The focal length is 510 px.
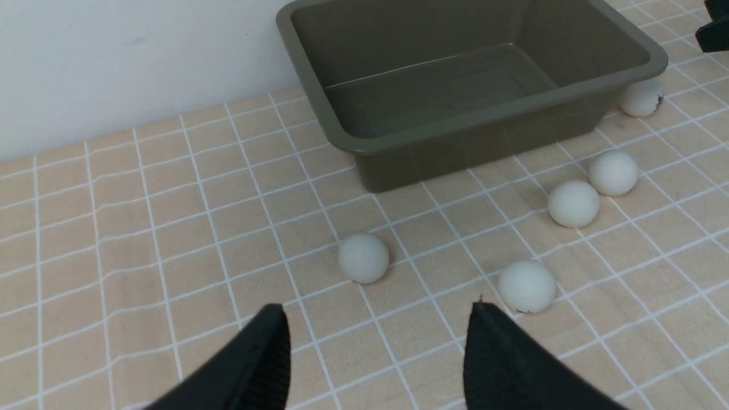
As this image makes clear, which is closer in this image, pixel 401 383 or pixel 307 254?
pixel 401 383

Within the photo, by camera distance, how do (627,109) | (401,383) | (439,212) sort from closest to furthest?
(401,383) < (439,212) < (627,109)

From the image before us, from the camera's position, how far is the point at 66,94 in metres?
0.49

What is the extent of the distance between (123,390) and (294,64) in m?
0.29

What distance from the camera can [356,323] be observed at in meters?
0.39

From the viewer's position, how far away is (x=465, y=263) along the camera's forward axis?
1.376ft

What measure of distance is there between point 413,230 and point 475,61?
10.15 inches

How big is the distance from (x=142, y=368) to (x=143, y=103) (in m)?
0.28

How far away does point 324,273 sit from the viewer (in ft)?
1.37

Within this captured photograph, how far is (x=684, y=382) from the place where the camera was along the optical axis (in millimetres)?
354

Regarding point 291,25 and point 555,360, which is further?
point 291,25

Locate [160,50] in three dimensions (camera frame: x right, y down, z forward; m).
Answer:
(-0.198, -0.155, 0.497)

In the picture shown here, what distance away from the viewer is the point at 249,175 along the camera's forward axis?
1.610 feet

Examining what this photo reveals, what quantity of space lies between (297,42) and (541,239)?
279 mm

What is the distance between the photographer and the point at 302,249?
17.03 inches

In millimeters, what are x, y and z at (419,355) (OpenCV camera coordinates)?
(38, 103, 371)

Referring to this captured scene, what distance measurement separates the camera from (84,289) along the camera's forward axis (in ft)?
1.35

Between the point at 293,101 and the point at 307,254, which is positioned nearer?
the point at 307,254

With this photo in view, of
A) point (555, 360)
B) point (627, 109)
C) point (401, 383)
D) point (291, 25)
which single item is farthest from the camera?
point (627, 109)

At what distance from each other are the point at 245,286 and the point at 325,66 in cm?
26.3

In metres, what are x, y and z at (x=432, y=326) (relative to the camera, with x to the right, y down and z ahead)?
(0.049, 0.086, 0.385)

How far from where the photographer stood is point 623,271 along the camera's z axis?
0.41m

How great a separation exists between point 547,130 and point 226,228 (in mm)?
303
